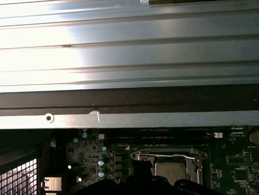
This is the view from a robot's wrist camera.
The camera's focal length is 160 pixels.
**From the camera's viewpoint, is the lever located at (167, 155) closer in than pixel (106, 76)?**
Yes.

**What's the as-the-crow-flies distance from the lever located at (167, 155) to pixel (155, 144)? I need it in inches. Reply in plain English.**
Straight line: 0.8 inches.

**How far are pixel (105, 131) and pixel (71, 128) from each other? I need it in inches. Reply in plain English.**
About 5.5 inches, straight-line.

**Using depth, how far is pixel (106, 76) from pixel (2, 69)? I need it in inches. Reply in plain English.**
About 7.2 inches, straight-line.

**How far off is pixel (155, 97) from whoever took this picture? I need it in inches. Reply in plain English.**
It's roughly 2.9 inches from the lens.

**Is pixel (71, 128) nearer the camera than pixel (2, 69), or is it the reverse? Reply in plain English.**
Should be pixel (71, 128).

